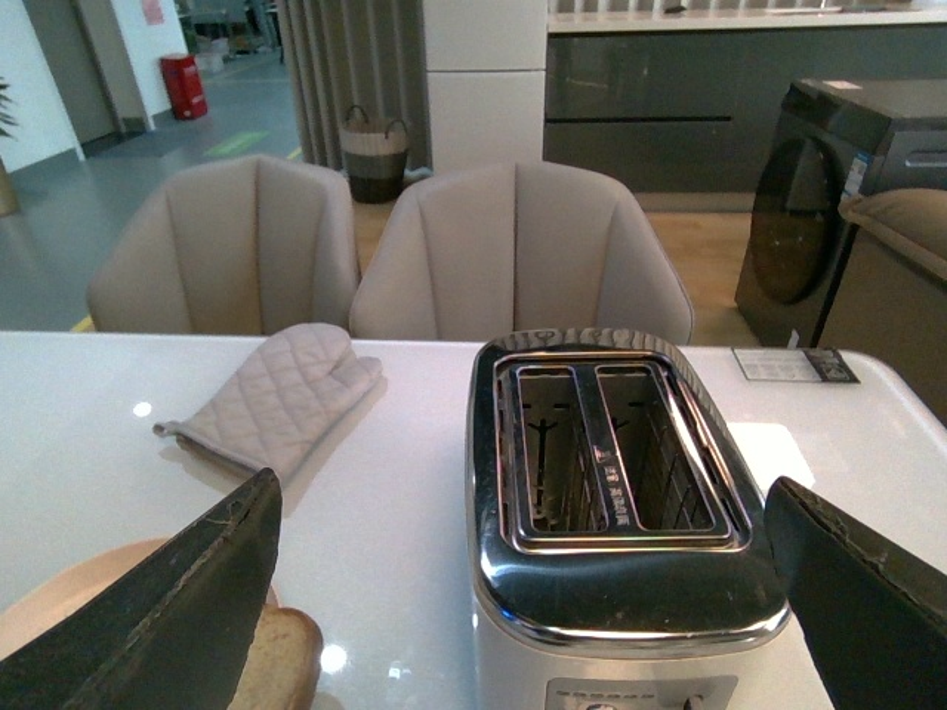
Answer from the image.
1. What does the arm have to do, in the gripper's frame, to bring its fingertips to the bread, in inches?
5.0 to the left, then 10.8 down, then 5.5 forward
2. Along the tool's pointing axis, how far past the tip is the toaster, in inches?
3.7
3. Say whether the toaster is left of the gripper.
no
